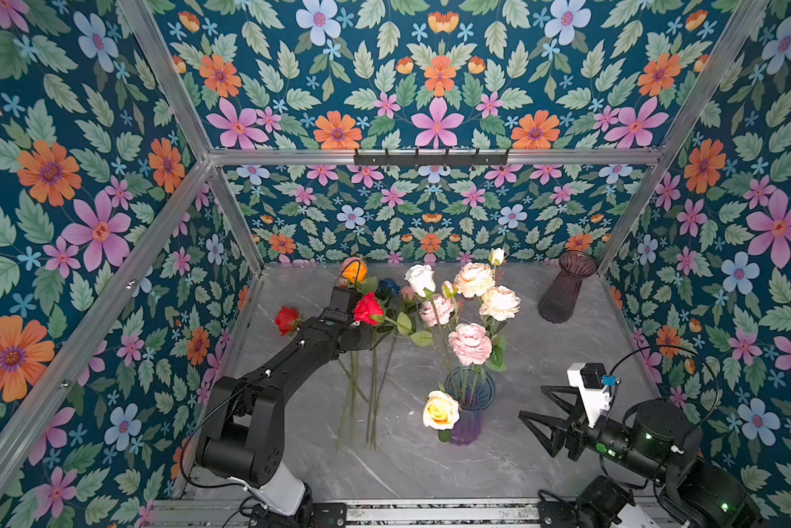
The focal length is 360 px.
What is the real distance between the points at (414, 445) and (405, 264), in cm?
61.8
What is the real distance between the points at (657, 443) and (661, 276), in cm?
68.3
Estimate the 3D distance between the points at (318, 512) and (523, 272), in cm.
91.1
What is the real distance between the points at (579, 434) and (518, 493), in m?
0.345
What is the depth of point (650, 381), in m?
1.011
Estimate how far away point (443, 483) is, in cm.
80.4
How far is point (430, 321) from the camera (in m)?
0.689
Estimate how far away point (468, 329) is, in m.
0.656
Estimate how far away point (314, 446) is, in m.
0.856
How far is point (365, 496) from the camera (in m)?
0.789
